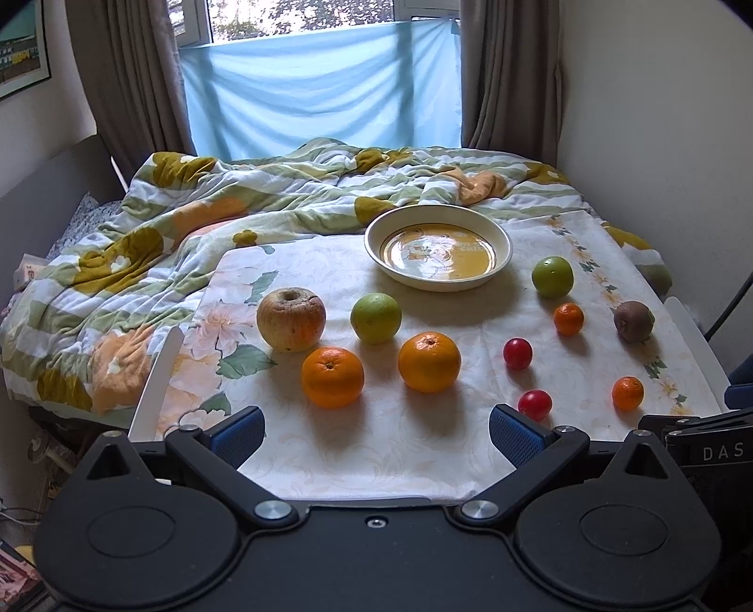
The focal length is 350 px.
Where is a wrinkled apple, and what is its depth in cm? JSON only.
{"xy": [291, 319], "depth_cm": 32.3}
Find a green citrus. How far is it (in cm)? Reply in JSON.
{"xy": [375, 317], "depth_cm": 34.0}
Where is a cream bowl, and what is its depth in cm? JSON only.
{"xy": [502, 236], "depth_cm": 44.9}
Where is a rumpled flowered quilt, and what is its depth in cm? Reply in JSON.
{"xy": [141, 236], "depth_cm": 84.8}
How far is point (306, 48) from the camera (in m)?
1.14
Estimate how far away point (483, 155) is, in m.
1.24
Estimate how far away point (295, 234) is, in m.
0.85
